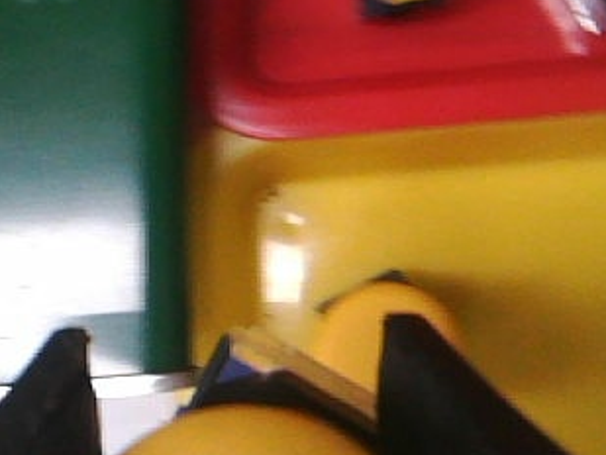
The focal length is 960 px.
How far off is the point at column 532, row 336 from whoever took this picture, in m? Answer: 0.324 metres.
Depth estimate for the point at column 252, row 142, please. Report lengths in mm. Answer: 300 millimetres.
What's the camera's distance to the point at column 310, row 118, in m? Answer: 0.297 metres.
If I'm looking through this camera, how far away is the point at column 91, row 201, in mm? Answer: 264 millimetres.
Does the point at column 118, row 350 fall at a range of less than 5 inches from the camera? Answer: Nope.
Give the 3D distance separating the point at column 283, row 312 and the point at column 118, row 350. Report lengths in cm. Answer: 7.7 centimetres.
